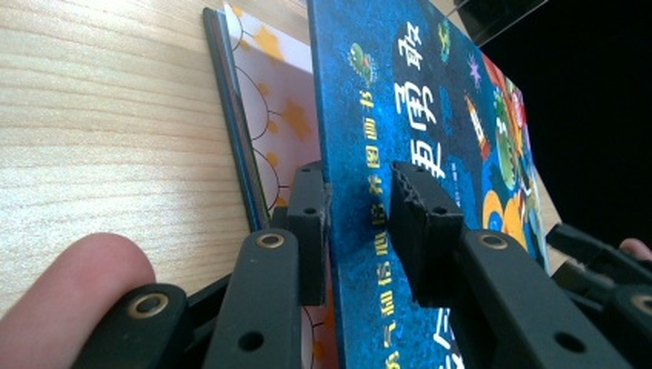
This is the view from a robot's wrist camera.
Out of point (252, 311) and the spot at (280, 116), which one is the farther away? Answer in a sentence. Of point (252, 311) and the spot at (280, 116), the camera is farther from the spot at (280, 116).
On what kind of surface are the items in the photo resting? A light wooden tabletop
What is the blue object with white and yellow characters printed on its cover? A children's book
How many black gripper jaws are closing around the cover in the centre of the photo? There are two black gripper jaws.
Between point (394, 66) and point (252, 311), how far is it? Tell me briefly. The 3D distance between point (252, 311) and point (394, 66) comes to 4.7 inches.
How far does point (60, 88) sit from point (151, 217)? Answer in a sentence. A string stretched from point (151, 217) to point (60, 88) would measure 1.7 inches.
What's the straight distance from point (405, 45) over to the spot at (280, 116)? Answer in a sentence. Measured point to point, point (405, 45) and the spot at (280, 116) are 2.6 inches apart.
